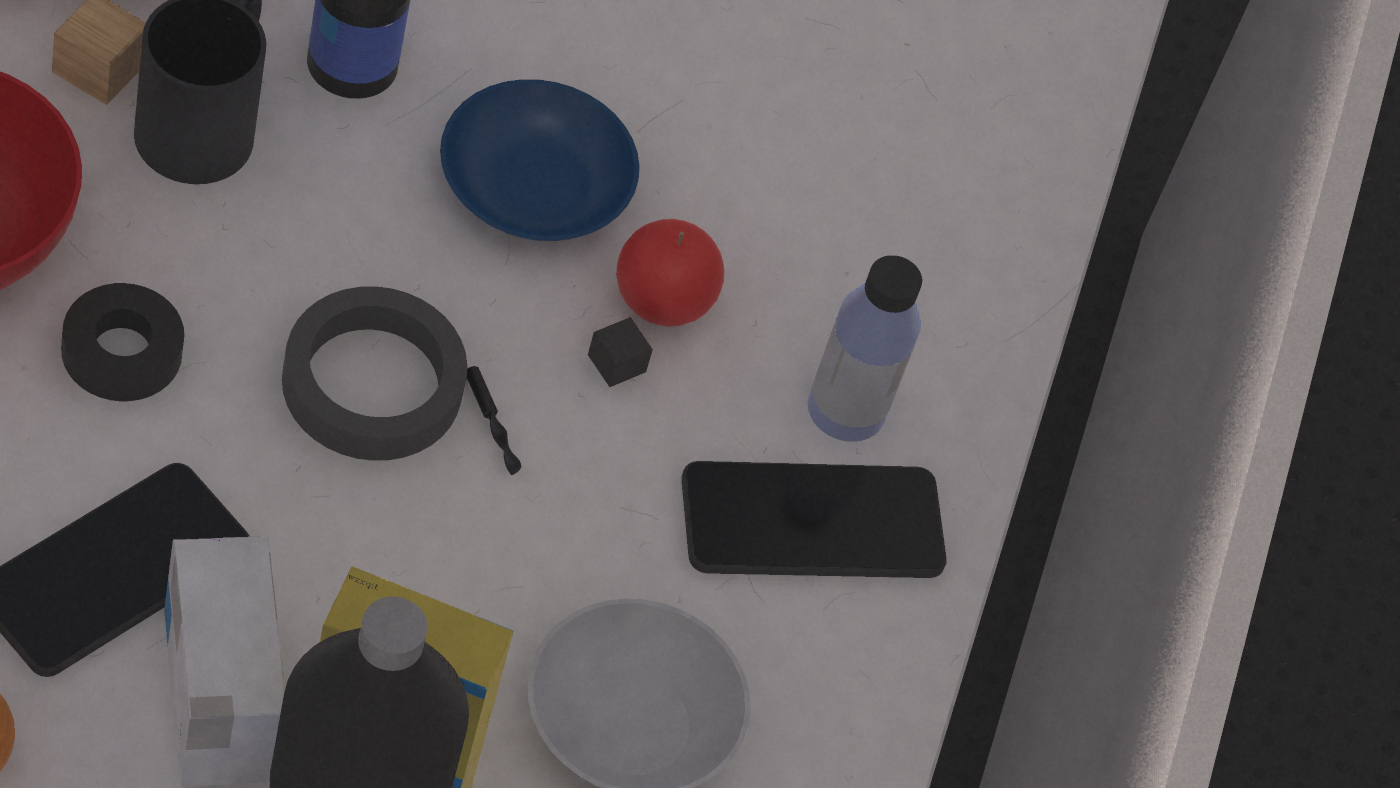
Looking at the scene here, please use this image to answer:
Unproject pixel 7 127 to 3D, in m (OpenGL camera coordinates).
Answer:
(-0.398, 0.153, -2.218)

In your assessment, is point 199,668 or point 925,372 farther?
point 925,372

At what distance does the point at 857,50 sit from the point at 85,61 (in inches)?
18.93

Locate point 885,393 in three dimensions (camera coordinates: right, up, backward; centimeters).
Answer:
(10.6, 0.0, -220.4)

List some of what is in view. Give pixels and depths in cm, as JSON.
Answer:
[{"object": "box", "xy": [223, 659], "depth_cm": 200.1}]

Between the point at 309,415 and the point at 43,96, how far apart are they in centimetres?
24.0

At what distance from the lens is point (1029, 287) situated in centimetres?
232.5

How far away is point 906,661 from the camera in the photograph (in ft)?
7.097

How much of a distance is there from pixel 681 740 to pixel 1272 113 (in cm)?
66.6

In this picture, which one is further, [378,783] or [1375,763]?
[1375,763]

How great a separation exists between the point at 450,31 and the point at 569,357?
245 mm

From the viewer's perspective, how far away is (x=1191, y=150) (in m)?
3.055

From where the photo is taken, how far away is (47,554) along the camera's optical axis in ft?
6.873

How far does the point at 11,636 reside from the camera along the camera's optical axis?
2.064 metres

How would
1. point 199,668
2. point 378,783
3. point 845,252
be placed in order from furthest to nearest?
point 845,252, point 199,668, point 378,783

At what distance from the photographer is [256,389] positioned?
218.7 centimetres

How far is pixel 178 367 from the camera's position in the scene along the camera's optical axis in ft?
7.156

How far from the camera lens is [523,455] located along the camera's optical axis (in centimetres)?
219.4
